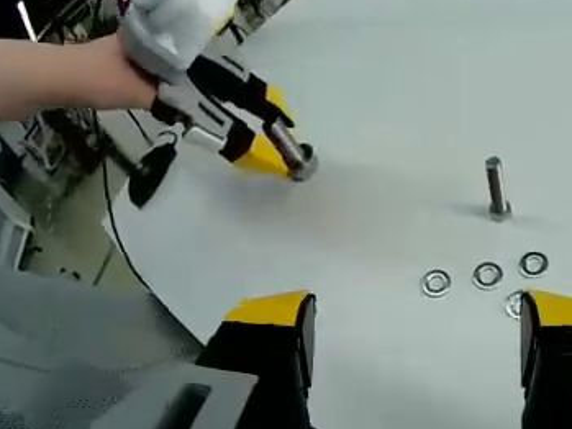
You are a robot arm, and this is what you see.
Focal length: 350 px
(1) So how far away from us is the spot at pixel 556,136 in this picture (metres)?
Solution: 0.208 metres.
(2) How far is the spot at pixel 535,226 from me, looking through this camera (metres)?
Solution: 0.190 metres.
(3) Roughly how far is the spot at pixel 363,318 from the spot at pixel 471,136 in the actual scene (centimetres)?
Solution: 17.6 centimetres.
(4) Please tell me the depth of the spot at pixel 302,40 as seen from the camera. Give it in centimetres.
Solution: 54.8 centimetres.
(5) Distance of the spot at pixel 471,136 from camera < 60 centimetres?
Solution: Yes.
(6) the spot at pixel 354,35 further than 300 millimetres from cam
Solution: Yes.
